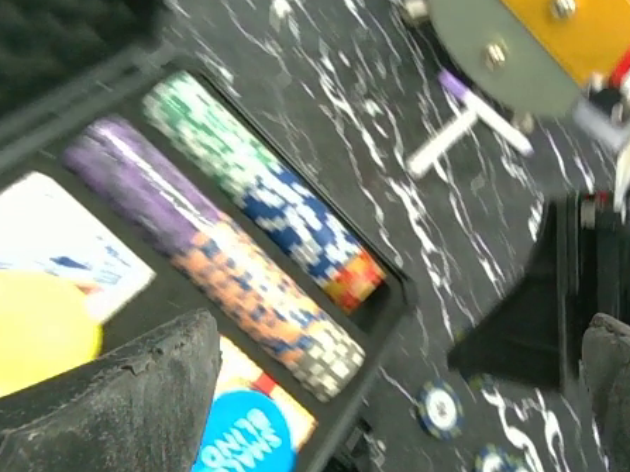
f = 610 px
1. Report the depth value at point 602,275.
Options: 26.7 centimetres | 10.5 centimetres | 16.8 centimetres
26.7 centimetres
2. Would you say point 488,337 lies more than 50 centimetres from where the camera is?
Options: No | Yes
No
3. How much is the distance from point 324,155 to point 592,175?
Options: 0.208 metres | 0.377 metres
0.377 metres
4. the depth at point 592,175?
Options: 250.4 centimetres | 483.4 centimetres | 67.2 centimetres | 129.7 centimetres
67.2 centimetres
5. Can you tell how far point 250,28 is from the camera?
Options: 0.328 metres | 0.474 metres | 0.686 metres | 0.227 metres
0.474 metres
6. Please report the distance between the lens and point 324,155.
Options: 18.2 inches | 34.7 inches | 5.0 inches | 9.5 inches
18.2 inches
